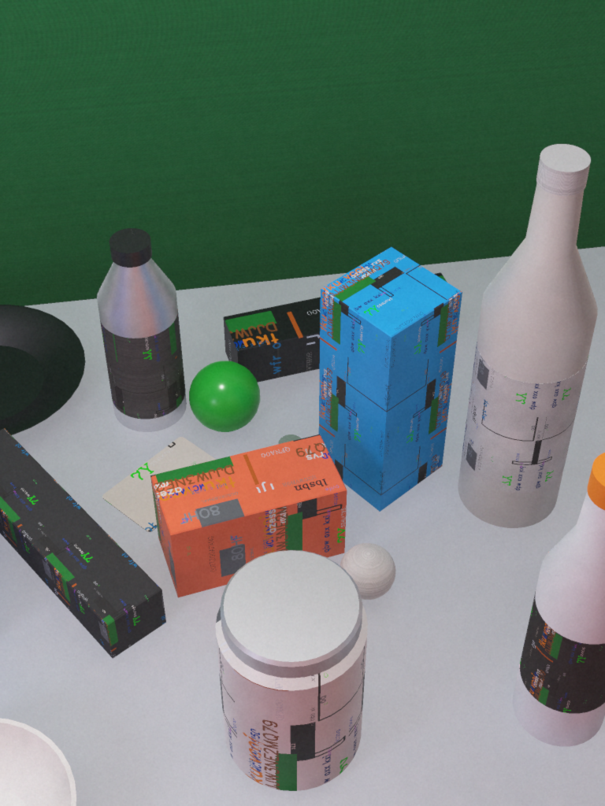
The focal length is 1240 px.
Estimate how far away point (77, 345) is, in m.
1.05
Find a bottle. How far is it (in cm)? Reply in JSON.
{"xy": [531, 356], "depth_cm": 80.8}
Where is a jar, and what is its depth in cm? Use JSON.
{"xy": [291, 669], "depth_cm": 68.3}
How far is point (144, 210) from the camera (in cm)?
120.3
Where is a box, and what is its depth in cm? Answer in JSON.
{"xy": [75, 554], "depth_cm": 86.2}
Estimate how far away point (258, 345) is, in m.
1.01
